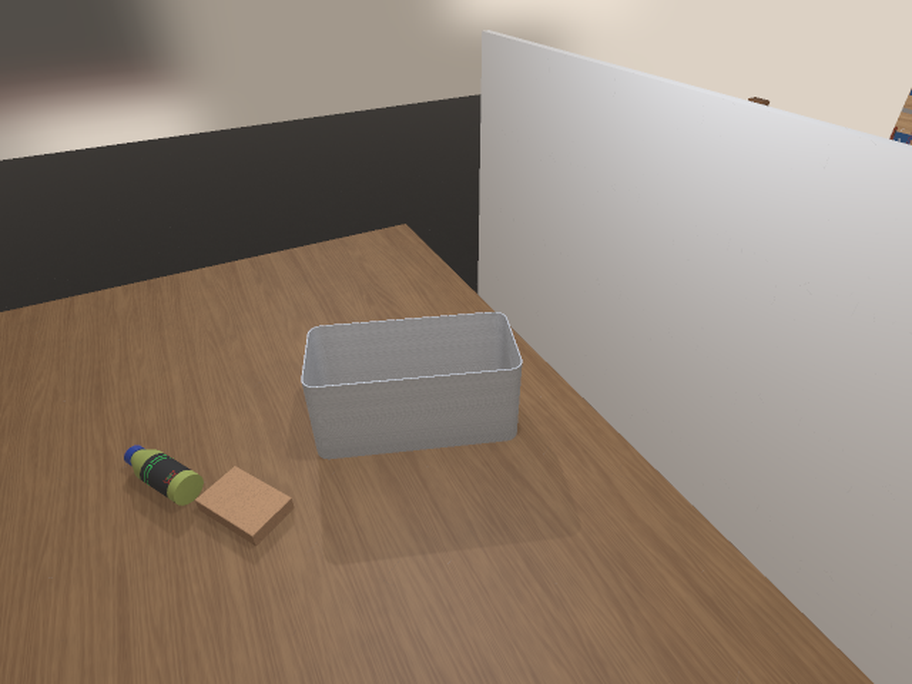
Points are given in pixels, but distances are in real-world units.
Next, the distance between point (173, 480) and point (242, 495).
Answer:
approximately 3.8 in
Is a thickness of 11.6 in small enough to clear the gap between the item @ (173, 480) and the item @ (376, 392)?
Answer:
no
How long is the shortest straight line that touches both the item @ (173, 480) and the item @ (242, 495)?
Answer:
approximately 0.8 in
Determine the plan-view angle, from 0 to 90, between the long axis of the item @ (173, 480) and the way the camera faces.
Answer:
approximately 58°
